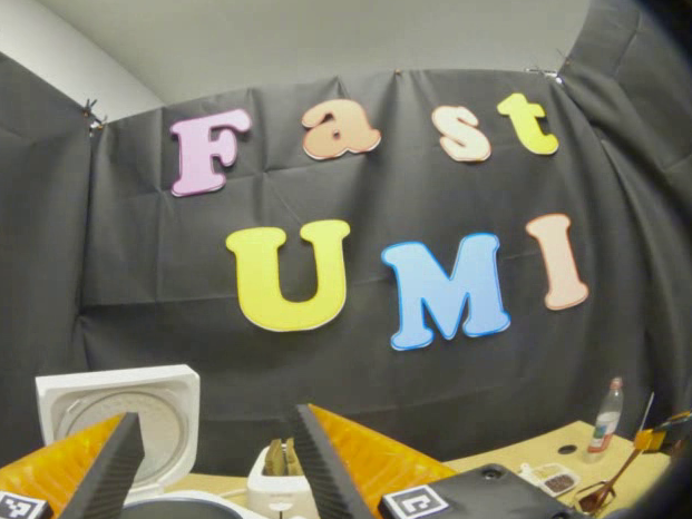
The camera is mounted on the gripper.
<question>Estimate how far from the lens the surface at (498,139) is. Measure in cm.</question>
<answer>~110.6 cm</answer>
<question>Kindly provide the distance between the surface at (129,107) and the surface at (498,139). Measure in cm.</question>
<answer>~278.8 cm</answer>
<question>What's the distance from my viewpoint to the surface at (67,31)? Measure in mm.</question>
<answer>~1489 mm</answer>
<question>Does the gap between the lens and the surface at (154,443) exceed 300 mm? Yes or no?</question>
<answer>Yes</answer>
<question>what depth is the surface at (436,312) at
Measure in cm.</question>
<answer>~95.7 cm</answer>
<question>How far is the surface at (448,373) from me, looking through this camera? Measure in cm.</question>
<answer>~91.5 cm</answer>
